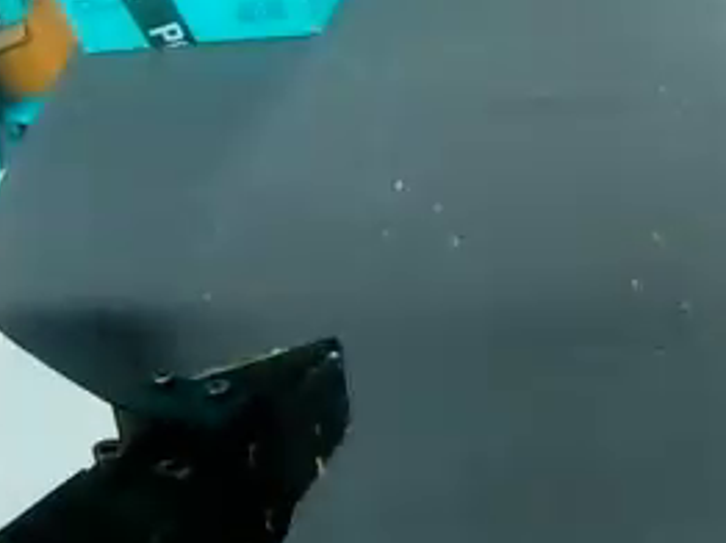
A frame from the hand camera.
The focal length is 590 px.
Compare the depth of the surface at 153,400 and the surface at 270,228; which is closer to the camera?
surface at 153,400
Camera distance of the surface at 580,239 (inches)? Leave out the unit.
12.3
what depth is the surface at 103,245 at
Use inches. Leave out the unit.
15.9
Need the closer of the surface at 508,414 and the surface at 200,195 to the camera.
surface at 508,414
